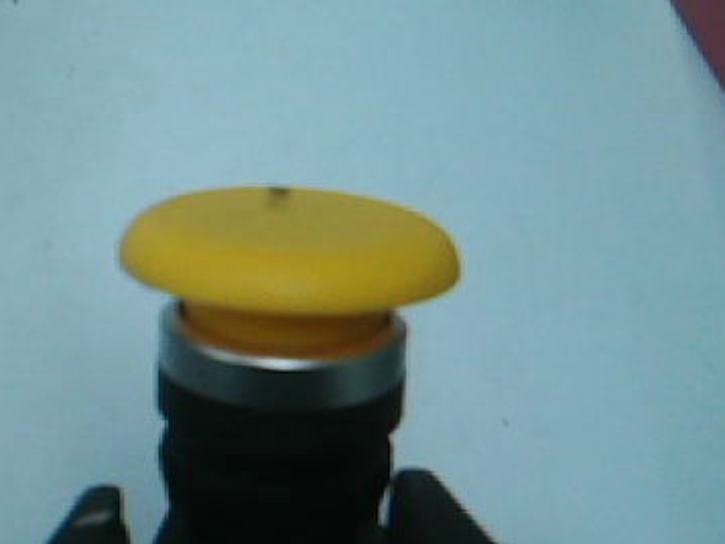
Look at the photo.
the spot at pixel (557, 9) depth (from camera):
28 cm.
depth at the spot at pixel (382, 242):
11 cm.
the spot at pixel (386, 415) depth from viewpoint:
10 cm.
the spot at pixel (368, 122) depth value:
27 cm.
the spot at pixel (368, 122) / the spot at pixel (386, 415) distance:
18 cm.
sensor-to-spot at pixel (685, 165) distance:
29 cm.
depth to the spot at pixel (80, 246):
26 cm.
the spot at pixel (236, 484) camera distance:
10 cm.
